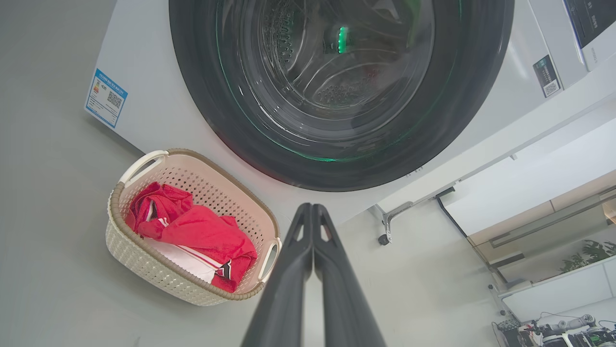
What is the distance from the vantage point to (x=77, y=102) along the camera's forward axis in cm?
43.6

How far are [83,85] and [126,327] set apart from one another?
0.48 meters

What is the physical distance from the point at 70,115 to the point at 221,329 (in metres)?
0.50

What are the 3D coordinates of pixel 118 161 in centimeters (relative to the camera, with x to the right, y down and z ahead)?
(-38.2, -4.9, 45.0)

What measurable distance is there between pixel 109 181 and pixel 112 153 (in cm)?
6.8

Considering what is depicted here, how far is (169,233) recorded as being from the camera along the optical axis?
0.38 metres

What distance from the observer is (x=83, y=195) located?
0.38 metres

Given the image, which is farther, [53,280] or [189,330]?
[189,330]

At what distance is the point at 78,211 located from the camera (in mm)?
363

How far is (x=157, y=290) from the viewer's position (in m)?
0.41

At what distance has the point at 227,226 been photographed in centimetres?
47.2

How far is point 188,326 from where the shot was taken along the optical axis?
16.53 inches

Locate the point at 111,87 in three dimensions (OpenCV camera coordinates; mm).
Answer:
(-364, -179, 409)

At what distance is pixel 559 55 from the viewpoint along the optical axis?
13.20 inches

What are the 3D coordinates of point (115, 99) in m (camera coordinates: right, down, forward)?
(-0.365, -0.162, 0.421)

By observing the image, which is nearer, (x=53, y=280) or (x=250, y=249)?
(x=53, y=280)

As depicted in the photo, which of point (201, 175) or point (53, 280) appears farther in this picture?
point (201, 175)

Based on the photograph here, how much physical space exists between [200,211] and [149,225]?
0.08m

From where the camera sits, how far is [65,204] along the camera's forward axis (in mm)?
353

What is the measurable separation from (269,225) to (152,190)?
0.770ft

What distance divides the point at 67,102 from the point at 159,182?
9.43 inches
